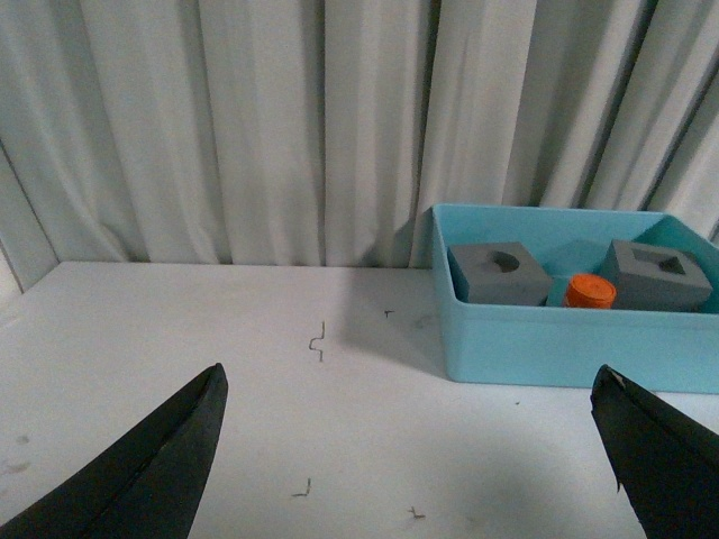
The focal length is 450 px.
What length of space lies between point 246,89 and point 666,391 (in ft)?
1.808

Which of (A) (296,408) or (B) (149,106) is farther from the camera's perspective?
(B) (149,106)

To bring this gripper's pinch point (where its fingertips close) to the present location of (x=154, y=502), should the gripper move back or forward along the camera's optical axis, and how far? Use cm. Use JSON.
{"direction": "back", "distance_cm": 3.0}

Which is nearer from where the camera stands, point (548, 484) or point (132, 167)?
point (548, 484)

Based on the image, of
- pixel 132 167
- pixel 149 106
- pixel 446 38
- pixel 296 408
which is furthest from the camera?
pixel 132 167

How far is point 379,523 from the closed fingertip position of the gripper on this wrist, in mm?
289

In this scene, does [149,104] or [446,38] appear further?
[149,104]

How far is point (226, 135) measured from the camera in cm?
53.1

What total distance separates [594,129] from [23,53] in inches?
26.18

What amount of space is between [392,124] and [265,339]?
294mm

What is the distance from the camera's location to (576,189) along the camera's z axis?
1.972 ft

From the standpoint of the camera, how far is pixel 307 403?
0.439 m

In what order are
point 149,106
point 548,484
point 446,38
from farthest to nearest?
point 149,106 → point 446,38 → point 548,484

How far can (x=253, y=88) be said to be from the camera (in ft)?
1.642

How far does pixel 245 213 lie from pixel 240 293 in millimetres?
106

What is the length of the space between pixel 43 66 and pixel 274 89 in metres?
0.260

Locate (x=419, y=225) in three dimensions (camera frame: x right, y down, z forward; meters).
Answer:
(0.082, -0.069, 0.611)

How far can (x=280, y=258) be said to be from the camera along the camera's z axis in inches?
25.34

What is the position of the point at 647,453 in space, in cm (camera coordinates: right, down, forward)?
(5.3, 3.3, 8.2)

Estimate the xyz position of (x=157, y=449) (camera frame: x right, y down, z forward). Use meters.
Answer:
(-0.033, 0.028, 0.072)

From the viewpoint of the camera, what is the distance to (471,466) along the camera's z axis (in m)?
0.381

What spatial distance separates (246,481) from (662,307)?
1.529ft

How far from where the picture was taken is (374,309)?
0.570 metres

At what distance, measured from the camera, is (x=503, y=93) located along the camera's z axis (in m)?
0.511

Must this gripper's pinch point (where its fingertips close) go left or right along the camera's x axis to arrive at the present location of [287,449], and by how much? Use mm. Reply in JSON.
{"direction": "left", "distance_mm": 72}

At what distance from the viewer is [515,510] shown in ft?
1.138

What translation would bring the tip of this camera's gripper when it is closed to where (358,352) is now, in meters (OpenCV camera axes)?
(-0.009, 0.064, 0.402)
